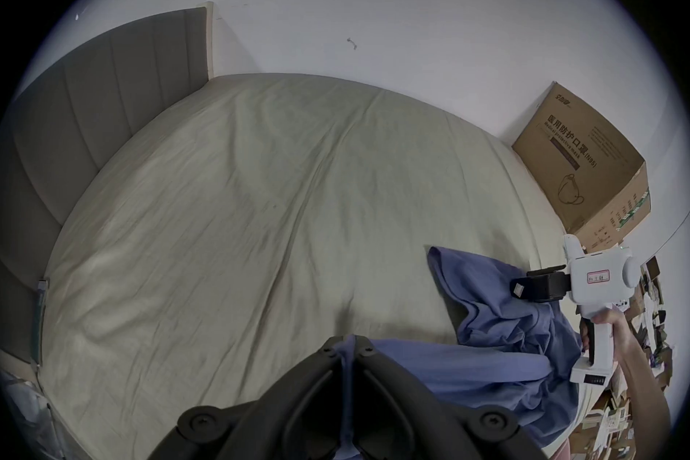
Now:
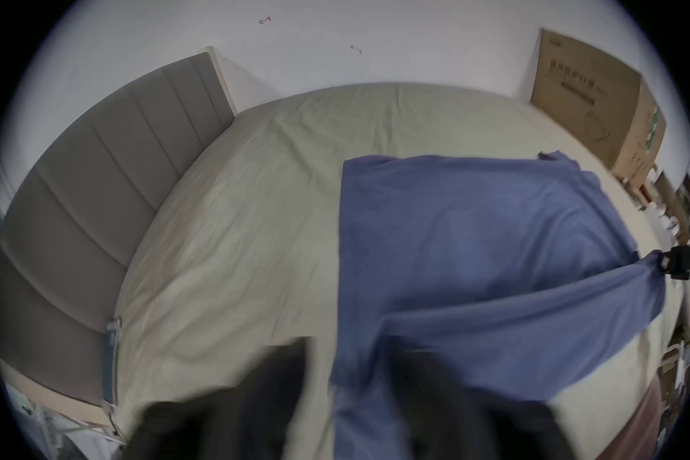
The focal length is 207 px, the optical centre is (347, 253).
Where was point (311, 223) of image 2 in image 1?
[210, 231]
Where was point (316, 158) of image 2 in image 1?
[247, 154]
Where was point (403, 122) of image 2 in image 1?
[358, 134]
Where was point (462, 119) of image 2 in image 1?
[425, 146]
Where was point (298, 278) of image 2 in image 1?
[183, 288]
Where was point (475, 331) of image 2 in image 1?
moved
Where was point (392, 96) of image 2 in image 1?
[364, 102]
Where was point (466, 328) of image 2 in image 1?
moved
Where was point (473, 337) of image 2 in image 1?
moved
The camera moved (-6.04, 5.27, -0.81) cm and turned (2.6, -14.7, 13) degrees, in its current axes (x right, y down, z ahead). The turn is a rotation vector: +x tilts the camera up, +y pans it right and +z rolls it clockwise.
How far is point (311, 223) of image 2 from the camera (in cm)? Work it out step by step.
Same point in image 1: (210, 231)
Lens distortion: too large to triangulate
Depth ≈ 25.7 cm
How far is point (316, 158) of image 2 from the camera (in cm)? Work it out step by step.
Same point in image 1: (247, 154)
Lens distortion: too large to triangulate
Depth ≈ 34.3 cm
